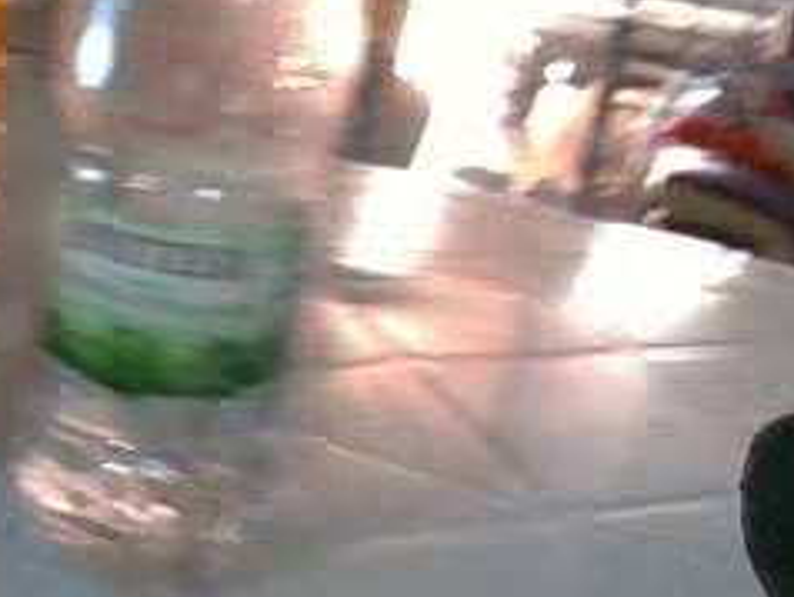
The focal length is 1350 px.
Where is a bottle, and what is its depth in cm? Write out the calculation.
Location: (215, 18)
Endpoints: (62, 58), (347, 96)
Apparent span = √((347 - 62)² + (96 - 58)²) = 288 px
Actual span ≈ 6.0 cm
Distance = focal length × actual span / apparent span = 1350 × 6.0 / 288 = 28.1 cm
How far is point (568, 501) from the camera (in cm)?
38.7
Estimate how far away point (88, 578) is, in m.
0.312
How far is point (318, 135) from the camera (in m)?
0.283
